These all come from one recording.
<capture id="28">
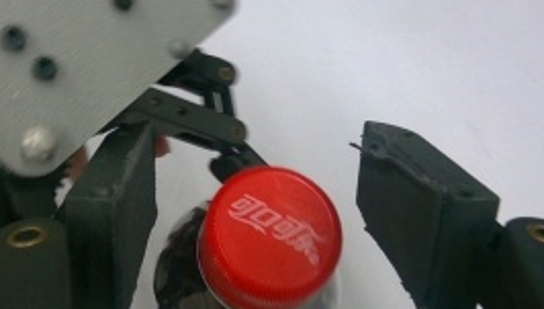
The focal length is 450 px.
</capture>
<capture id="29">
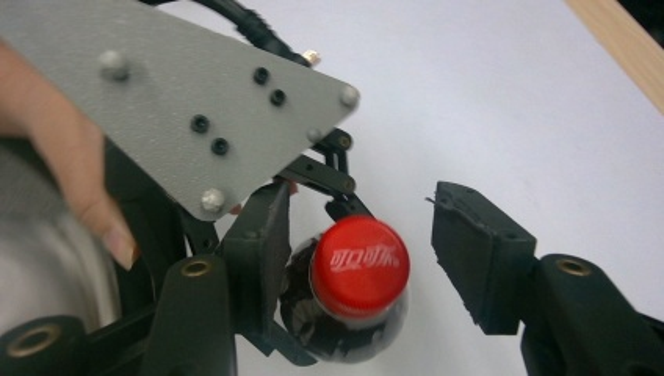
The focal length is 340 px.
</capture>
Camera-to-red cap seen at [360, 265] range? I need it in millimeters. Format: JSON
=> {"estimate_mm": 91}
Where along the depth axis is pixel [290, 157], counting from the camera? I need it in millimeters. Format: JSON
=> {"estimate_mm": 81}
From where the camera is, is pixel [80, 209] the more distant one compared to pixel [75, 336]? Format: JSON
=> {"estimate": true}
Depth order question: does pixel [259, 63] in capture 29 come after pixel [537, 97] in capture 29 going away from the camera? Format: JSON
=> {"estimate": false}
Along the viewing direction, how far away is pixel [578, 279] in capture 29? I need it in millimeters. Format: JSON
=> {"estimate_mm": 81}
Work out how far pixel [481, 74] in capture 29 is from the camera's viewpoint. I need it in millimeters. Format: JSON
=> {"estimate_mm": 375}
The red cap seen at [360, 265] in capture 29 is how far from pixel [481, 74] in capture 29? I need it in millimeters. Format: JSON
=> {"estimate_mm": 357}
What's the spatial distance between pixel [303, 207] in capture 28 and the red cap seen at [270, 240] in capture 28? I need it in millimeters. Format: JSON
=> {"estimate_mm": 9}
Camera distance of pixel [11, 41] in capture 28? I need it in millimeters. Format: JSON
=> {"estimate_mm": 60}
